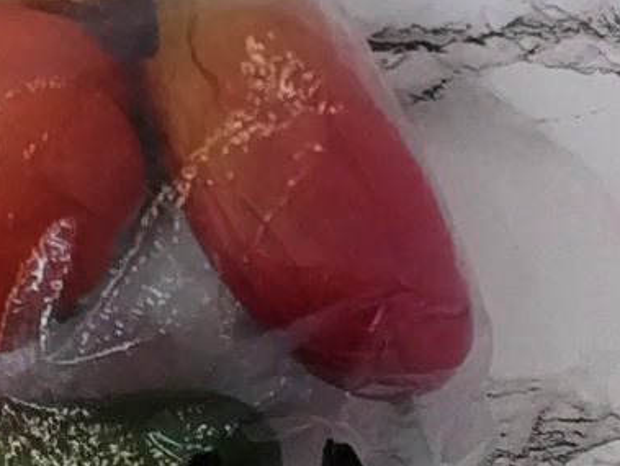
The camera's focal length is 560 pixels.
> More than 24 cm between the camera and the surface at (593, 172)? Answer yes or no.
no
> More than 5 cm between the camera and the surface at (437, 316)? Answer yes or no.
yes
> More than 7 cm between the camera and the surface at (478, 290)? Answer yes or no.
yes
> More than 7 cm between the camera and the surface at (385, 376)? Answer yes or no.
yes
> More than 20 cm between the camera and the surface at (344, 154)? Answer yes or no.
no
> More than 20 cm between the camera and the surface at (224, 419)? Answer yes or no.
no
